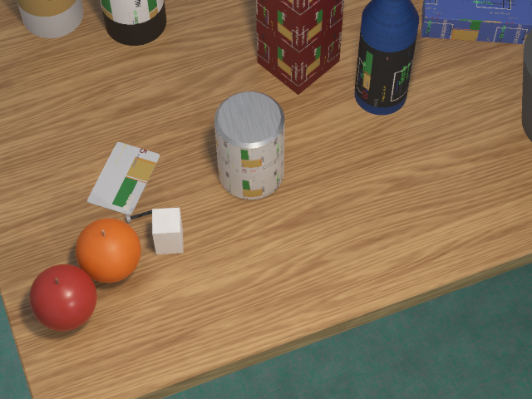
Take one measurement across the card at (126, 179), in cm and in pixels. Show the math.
Real size ≈ 5.5 cm
Endpoints: (103, 168), (144, 188)
Apparent size = √((144 - 103)² + (188 - 168)²) = 46 px
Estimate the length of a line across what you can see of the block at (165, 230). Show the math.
Real size ≈ 3.1 cm
Endpoints: (152, 231), (182, 230)
Apparent size = √((182 - 152)² + (231 - 230)²) = 30 px
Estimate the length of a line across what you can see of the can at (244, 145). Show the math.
Real size ≈ 7.1 cm
Endpoints: (216, 145), (283, 145)
Apparent size = 283 - 216 = 67 px
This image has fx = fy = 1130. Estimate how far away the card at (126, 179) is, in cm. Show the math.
Distance from the camera = focal length × real size / apparent size = 1130 × 5.5 / 46 = 135.1 cm
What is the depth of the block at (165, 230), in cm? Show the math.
Distance from the camera = focal length × real size / apparent size = 1130 × 3.1 / 30 = 116.8 cm
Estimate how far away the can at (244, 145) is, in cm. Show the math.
Distance from the camera = focal length × real size / apparent size = 1130 × 7.1 / 67 = 119.7 cm
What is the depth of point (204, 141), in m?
1.30
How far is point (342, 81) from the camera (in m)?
1.34
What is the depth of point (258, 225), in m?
1.24
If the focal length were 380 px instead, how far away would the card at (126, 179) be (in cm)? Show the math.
Distance from the camera = focal length × real size / apparent size = 380 × 5.5 / 46 = 45.4 cm
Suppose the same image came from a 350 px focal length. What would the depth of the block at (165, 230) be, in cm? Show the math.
Distance from the camera = focal length × real size / apparent size = 350 × 3.1 / 30 = 36.2 cm
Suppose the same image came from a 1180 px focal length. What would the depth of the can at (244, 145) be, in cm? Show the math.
Distance from the camera = focal length × real size / apparent size = 1180 × 7.1 / 67 = 125.0 cm
